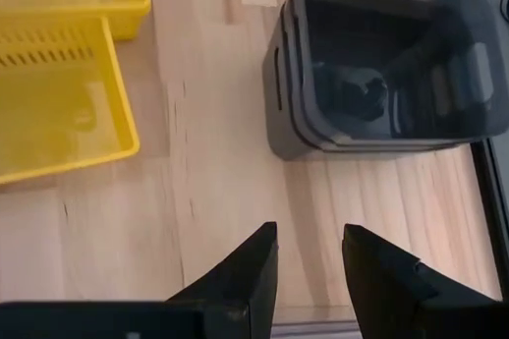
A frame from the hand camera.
Query: How far must I push the gripper forward so the fingertips line up with the basket seen at x=53, y=126? Reply in plain English.
Result: Roughly 6.7 inches ahead of the tips.
Query: Which way to the basket seen at x=53, y=126 from the tool tip, left or right? Reply in plain English.
Result: Left.
